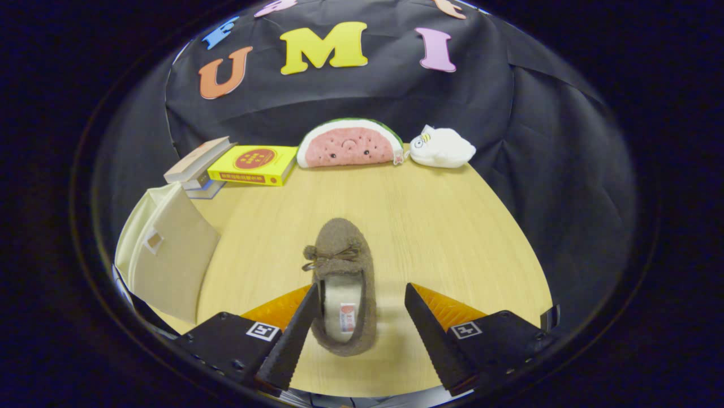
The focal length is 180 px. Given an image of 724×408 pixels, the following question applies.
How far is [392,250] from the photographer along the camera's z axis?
311 millimetres

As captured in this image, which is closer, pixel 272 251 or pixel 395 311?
pixel 395 311

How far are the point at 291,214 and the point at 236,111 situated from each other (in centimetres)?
72.5

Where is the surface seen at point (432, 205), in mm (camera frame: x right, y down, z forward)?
(151, -3, 407)

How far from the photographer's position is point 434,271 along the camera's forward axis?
0.275 metres

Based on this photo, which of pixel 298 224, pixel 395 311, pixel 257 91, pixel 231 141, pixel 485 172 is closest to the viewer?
pixel 395 311

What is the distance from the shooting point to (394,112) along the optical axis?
0.672m

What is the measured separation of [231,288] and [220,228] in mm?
188

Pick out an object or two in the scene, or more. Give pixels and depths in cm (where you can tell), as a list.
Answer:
- plush watermelon slice [349, 144]: 46.1 cm
- fuzzy brown shoe [344, 284]
- white plush toy [443, 147]: 45.3 cm
- cream fabric storage box [164, 250]

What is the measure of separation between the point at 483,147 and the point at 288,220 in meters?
0.977

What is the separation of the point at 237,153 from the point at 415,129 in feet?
2.400

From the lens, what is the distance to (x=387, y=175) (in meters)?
0.501

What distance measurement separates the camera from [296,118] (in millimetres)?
657

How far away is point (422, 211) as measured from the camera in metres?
0.394

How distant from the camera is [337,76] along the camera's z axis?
0.537 metres

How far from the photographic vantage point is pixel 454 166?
0.499 meters

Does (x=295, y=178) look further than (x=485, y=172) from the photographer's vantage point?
No

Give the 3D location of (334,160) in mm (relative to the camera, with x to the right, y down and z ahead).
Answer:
(-91, -148, 487)
